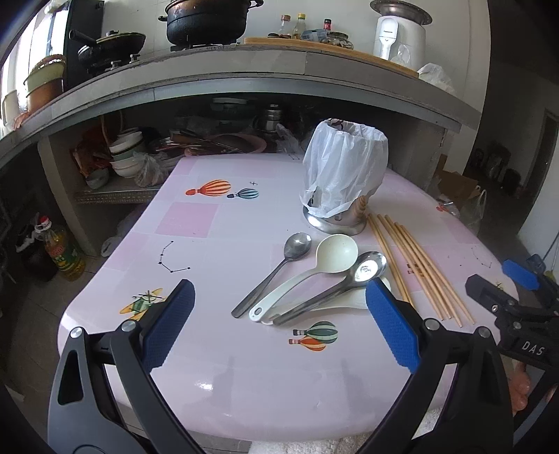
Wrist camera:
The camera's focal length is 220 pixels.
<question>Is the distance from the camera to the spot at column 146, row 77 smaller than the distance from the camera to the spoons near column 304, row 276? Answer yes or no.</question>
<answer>No</answer>
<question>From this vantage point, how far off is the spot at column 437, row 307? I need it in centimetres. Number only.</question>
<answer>23.2</answer>
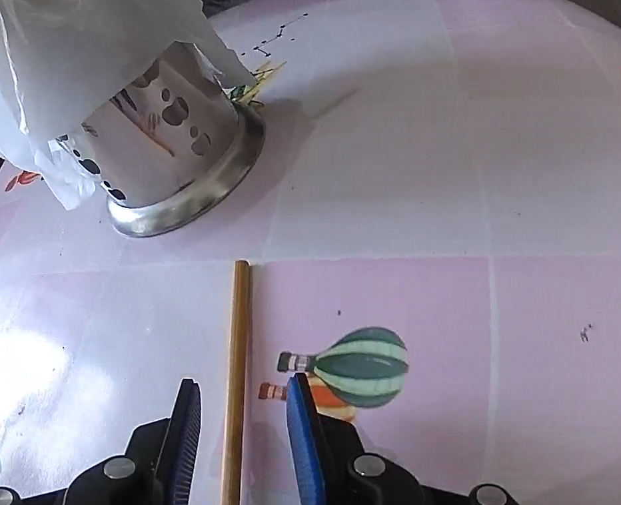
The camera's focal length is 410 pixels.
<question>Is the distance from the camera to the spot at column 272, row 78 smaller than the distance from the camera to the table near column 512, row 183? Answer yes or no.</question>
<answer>No</answer>
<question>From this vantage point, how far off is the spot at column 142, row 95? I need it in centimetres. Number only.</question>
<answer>17.4</answer>
